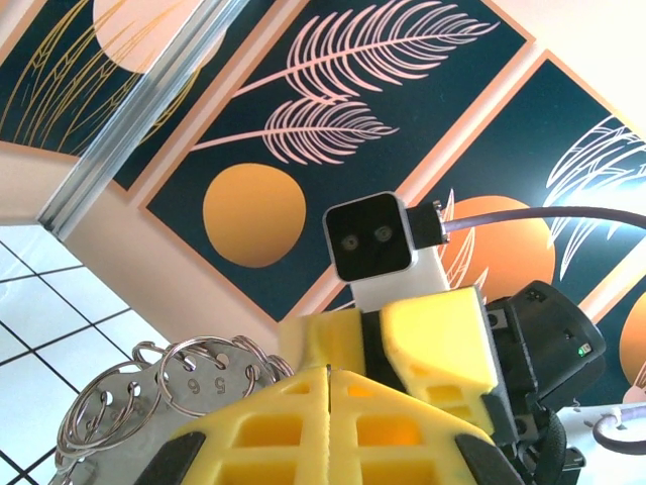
[INFO] camera depth of the point at x=294, y=414: 0.07 m
[INFO] depth order the point at x=120, y=80 vs the point at x=27, y=381 - farther: the point at x=120, y=80
[INFO] the point at x=202, y=114 camera depth: 0.67 m
[INFO] depth at the point at x=233, y=195: 0.68 m
[INFO] line length the point at x=120, y=80 to the point at x=27, y=381: 0.44 m
